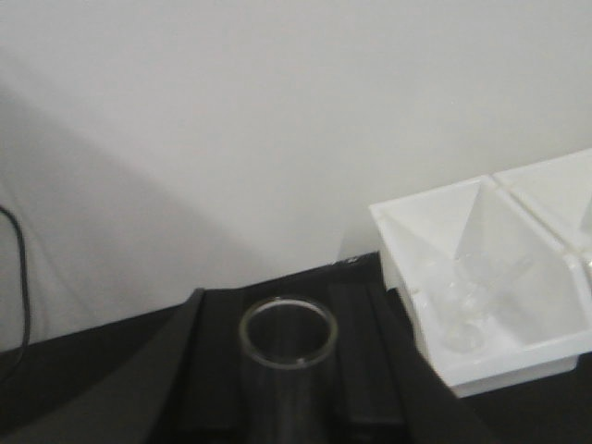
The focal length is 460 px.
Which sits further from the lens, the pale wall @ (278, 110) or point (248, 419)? The pale wall @ (278, 110)
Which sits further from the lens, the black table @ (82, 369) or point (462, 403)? The black table @ (82, 369)
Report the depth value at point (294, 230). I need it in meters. 0.666 meters
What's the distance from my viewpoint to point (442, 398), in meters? 0.080 meters
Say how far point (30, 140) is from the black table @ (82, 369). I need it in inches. 12.6 inches
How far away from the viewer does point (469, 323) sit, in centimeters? 49.6 centimeters
